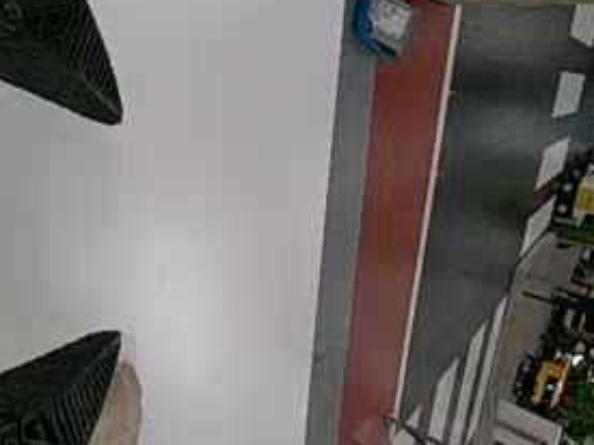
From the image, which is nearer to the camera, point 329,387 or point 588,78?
point 329,387

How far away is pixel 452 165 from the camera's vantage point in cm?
329.0

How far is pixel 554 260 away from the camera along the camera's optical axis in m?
7.89

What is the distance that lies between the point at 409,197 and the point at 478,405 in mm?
4475

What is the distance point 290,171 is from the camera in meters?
0.45

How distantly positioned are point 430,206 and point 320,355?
4.408 feet

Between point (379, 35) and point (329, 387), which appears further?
point (329, 387)

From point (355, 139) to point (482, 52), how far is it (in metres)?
1.71

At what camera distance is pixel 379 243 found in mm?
2611

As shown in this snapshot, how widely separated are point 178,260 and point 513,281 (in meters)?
6.59

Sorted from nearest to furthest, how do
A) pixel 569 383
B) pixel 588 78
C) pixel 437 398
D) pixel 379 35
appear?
1. pixel 379 35
2. pixel 437 398
3. pixel 588 78
4. pixel 569 383

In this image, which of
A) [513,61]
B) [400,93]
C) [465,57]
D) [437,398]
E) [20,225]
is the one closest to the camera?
[20,225]

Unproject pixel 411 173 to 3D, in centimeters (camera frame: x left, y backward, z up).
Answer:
(-67.2, -274.5, 28.5)

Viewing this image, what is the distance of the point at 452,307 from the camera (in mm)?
4185

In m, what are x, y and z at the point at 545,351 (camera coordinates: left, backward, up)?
(-4.727, -8.786, -2.447)

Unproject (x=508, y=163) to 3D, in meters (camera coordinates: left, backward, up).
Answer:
(-2.069, -4.548, 0.581)

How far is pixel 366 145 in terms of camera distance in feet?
7.28

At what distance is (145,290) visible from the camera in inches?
13.74

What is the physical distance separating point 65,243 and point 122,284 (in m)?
0.06

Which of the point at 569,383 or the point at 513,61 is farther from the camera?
the point at 569,383

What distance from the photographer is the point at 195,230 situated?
1.219 ft

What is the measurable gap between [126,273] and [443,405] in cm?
505.9

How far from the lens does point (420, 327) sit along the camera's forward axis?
3572 millimetres
